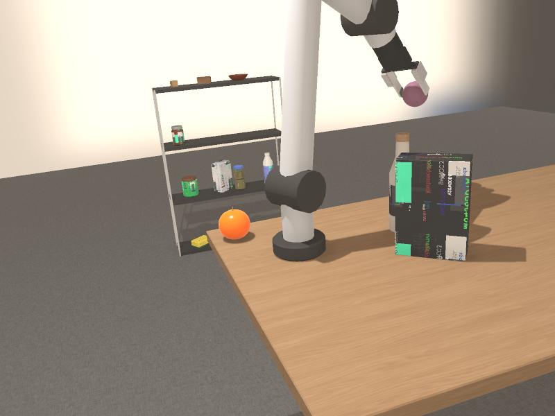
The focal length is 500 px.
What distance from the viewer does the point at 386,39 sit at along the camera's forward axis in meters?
1.154

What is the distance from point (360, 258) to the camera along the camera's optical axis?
3.452 ft

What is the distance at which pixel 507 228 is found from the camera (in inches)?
45.00

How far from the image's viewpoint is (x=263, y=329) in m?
0.829

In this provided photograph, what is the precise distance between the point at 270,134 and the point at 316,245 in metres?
1.776

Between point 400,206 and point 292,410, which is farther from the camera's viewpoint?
point 292,410

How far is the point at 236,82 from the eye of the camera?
103.22 inches

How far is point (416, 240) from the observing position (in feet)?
3.372

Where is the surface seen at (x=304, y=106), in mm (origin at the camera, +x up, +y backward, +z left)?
(205, -998, -54)

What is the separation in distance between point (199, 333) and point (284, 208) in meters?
1.167

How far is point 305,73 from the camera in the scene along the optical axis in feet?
3.229

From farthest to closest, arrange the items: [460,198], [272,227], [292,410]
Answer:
[292,410], [272,227], [460,198]

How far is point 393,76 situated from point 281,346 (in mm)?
821

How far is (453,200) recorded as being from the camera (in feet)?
3.180

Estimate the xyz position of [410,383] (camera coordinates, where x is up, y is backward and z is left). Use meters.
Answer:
(-0.239, -0.675, -0.181)

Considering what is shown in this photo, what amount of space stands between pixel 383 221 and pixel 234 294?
1252mm
